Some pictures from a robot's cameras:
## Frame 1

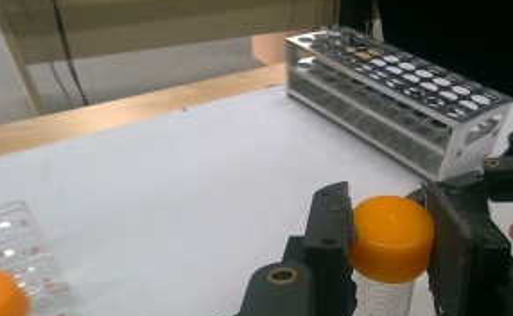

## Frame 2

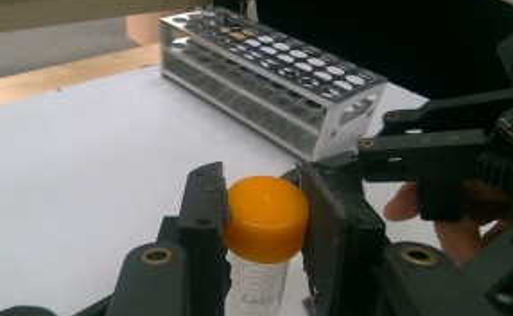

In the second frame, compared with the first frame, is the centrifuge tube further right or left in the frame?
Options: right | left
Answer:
left
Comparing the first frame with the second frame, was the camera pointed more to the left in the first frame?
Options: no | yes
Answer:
yes
